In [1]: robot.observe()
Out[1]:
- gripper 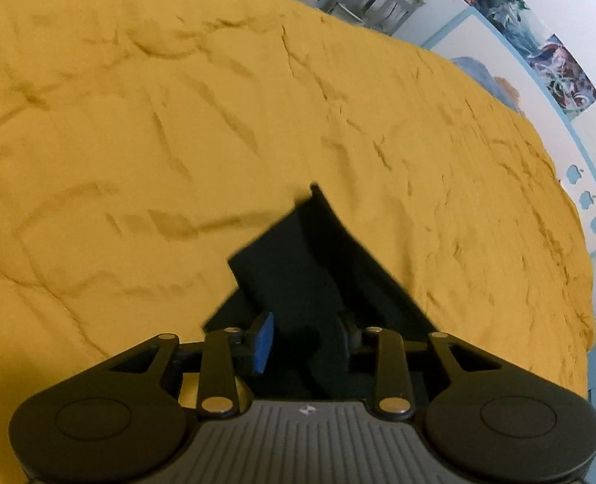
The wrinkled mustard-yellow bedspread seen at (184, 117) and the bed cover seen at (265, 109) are 7.6 cm apart.
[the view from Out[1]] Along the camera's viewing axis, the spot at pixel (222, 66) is 24.4 cm out.
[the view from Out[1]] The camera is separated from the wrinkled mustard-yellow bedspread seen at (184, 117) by 20.3 cm.
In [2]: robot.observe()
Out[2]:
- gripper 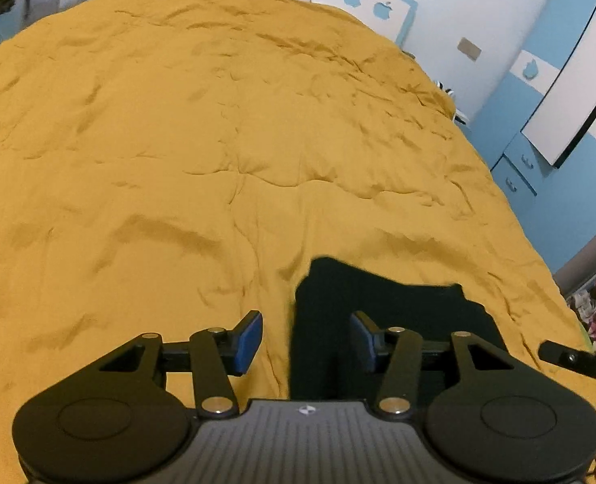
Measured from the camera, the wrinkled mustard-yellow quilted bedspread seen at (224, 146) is 35.6 cm away.
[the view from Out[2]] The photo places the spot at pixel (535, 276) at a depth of 43.1 cm.
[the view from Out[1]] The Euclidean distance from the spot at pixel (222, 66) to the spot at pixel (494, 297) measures 44.8 cm.
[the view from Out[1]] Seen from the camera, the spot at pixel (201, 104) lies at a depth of 21.6 cm.
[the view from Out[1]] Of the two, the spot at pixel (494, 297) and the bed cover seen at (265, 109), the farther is the spot at pixel (494, 297).
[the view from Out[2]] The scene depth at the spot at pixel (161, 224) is 24.4 cm.
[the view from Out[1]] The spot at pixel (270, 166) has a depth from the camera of 22.7 cm.
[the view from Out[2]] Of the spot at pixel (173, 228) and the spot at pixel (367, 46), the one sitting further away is the spot at pixel (367, 46).
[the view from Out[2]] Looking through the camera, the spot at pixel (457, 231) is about 40.7 cm away.
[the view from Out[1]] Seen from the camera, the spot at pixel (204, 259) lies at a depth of 17.3 cm.
